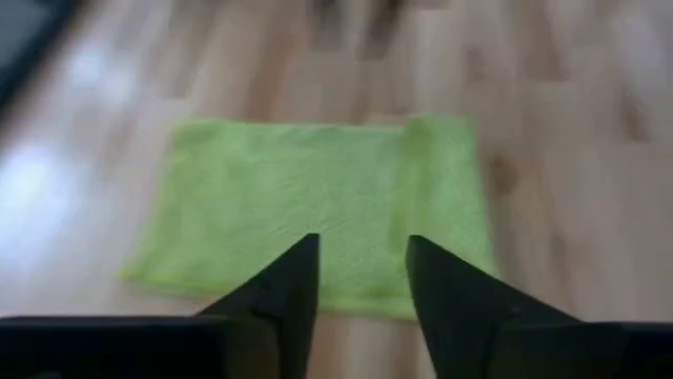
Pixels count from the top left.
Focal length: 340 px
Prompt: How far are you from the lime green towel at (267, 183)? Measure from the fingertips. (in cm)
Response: 17.4 cm, roughly.

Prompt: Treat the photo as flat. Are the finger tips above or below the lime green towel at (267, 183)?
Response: The finger tips appear below the lime green towel at (267, 183) in the photo.

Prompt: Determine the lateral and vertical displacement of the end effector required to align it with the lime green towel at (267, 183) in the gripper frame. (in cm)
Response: You'd move 6.7 cm to the left and 3.0 cm down.

